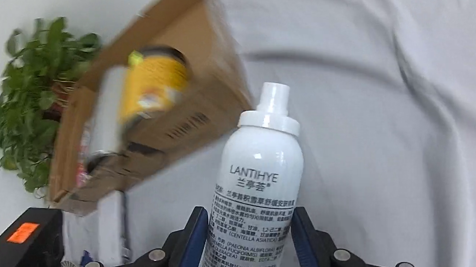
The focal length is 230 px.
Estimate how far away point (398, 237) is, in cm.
13.1
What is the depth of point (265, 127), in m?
0.105
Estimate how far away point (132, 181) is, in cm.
27.3
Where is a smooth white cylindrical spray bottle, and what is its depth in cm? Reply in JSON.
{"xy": [257, 192], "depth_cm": 9.9}
